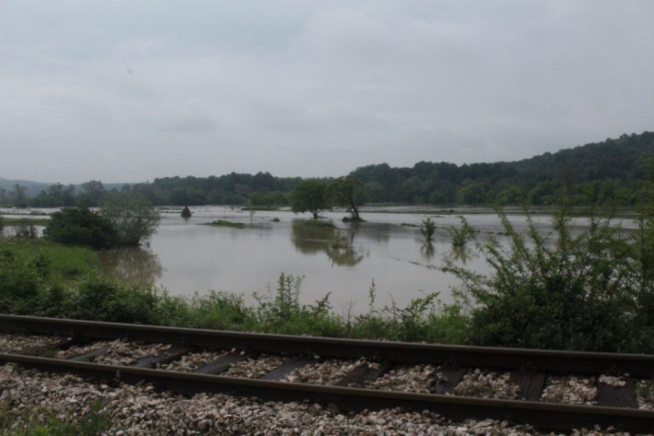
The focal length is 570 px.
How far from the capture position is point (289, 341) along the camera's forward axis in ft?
20.7

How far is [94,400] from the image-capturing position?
16.4 ft

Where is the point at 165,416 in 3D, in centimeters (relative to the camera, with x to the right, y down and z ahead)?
(-131, 161, 459)

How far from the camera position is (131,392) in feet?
17.0

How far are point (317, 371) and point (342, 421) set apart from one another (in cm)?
123

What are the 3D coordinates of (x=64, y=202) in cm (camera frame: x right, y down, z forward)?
(-3387, -198, 7294)

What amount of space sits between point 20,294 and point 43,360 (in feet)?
14.5

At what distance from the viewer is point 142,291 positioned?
352 inches

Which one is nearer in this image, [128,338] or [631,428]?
[631,428]

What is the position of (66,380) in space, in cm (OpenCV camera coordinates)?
(-260, 163, 565)

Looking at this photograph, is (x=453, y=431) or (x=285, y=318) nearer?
(x=453, y=431)

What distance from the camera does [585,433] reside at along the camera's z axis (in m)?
4.11

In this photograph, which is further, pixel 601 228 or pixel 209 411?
pixel 601 228

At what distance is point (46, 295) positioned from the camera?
9.16m

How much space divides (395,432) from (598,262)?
167 inches

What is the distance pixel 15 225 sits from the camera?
118ft

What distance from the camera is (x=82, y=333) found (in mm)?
7359

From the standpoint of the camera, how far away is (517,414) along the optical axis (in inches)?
174

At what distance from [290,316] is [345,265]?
11.9 meters

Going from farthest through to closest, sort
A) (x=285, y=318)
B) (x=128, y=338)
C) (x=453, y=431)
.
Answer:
(x=285, y=318) → (x=128, y=338) → (x=453, y=431)

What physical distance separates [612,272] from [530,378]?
258 centimetres

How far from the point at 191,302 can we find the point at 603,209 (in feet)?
24.5

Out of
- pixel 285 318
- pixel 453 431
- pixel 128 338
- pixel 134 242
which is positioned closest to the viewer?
pixel 453 431
